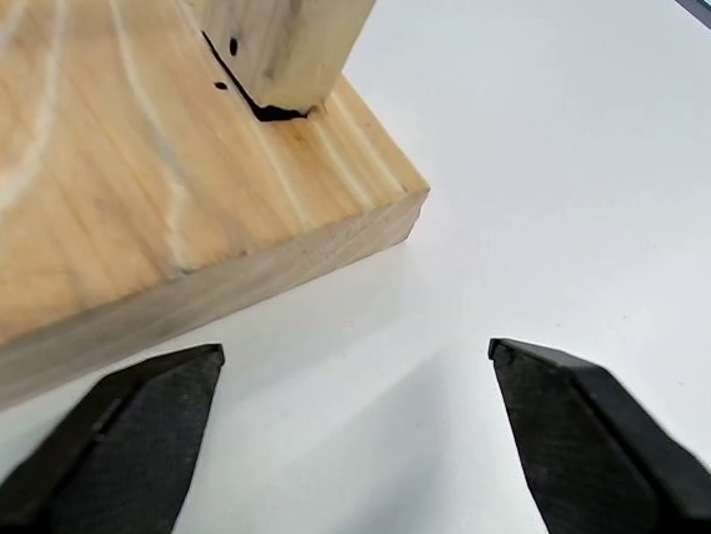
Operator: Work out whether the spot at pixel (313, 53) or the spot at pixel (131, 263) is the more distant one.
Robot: Farther: the spot at pixel (313, 53)
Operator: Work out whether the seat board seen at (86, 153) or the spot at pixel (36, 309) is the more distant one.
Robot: Farther: the seat board seen at (86, 153)
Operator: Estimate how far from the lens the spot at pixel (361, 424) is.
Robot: It's 10.2 cm away.
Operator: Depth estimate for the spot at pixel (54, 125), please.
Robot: It's about 10.1 cm away.
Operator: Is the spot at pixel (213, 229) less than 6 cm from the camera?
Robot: no
